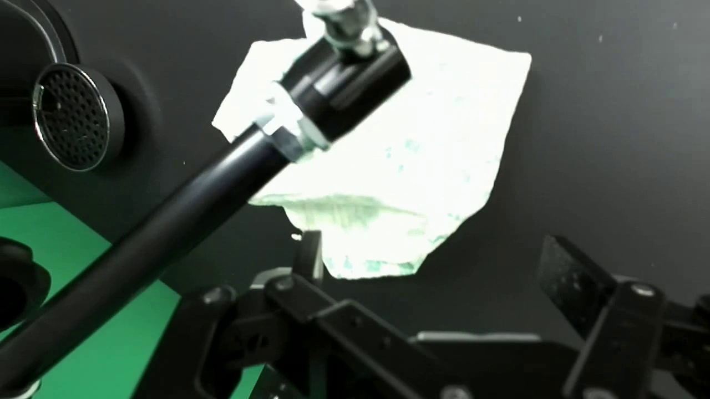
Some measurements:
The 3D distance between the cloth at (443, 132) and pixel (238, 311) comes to 0.177 m.
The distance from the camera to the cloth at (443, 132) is 0.249 m.
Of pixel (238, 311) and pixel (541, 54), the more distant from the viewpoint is pixel (541, 54).
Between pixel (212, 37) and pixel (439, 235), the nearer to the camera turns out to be pixel (439, 235).
